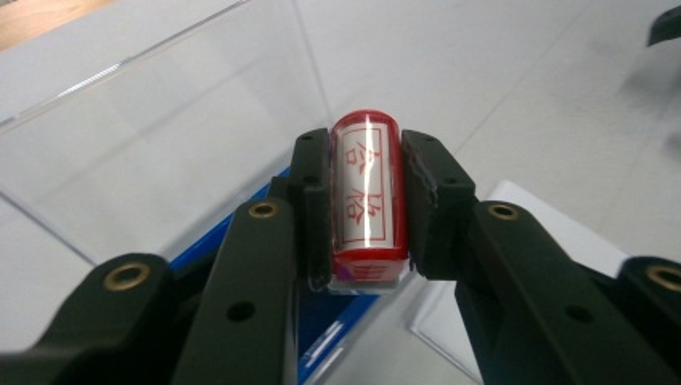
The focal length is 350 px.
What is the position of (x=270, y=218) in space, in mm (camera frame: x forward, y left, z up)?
(77, 15, -6)

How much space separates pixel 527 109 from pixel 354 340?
200 millimetres

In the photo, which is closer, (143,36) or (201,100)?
(201,100)

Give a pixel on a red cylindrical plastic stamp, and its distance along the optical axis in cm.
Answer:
(365, 196), 10.0 cm

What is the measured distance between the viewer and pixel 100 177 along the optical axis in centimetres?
20.7

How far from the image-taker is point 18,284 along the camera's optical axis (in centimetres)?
17.4

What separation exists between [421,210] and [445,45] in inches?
9.33

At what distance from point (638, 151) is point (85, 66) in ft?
1.299

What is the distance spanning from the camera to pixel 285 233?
0.072 meters

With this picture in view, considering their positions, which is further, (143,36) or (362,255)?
(143,36)

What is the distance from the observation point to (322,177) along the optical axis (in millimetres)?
88

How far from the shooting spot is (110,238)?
18.8 centimetres

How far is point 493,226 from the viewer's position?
7.4 centimetres

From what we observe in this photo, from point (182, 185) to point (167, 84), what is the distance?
0.089 meters

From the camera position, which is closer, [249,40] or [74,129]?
[74,129]

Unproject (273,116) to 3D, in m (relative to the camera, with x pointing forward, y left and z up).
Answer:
(0.236, 0.045, 0.052)

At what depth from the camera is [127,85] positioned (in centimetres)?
24.6

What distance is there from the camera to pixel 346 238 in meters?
0.098
